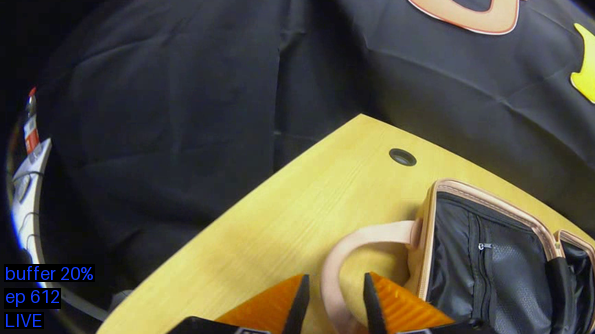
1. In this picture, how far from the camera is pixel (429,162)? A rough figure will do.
approximately 34 centimetres
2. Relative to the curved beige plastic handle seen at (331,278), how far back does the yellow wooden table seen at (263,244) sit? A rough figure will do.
approximately 5 centimetres
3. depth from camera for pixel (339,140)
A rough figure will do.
approximately 36 centimetres
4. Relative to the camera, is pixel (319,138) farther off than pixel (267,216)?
yes
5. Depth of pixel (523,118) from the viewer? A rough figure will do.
approximately 26 centimetres
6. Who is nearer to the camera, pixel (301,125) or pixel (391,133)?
pixel (391,133)
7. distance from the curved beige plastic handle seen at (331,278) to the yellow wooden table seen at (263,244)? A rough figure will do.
approximately 7 centimetres
